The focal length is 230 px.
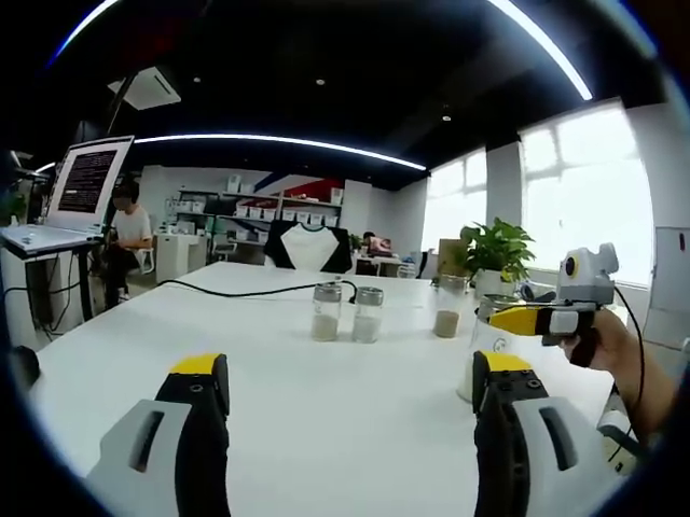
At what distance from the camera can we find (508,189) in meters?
2.279

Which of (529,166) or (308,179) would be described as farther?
(308,179)

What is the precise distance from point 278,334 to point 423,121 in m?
3.168

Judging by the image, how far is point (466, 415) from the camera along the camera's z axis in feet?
0.558

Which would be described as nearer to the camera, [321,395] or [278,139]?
[321,395]

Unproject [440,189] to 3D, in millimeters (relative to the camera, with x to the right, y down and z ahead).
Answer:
(1605, -1228, 3828)

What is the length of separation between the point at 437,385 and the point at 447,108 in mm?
2945

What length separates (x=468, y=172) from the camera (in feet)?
10.172

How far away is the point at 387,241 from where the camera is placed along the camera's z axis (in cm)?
353.4

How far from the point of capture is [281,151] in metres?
4.280

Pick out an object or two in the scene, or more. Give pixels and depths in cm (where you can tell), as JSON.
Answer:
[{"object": "stand", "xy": [85, 282]}, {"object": "potted plant", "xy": [495, 252], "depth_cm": 80.5}, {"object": "black cable", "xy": [259, 291]}]

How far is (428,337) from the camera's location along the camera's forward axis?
402 mm

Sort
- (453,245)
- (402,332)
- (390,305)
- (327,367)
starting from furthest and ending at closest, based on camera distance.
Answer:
(453,245)
(390,305)
(402,332)
(327,367)

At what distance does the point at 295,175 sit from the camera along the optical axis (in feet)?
16.463

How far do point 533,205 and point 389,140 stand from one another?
7.906ft

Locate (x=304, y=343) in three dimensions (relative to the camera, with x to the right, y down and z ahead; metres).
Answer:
(-0.075, 0.135, 0.328)

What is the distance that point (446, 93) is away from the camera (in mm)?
1882

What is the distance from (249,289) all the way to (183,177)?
18.580 ft
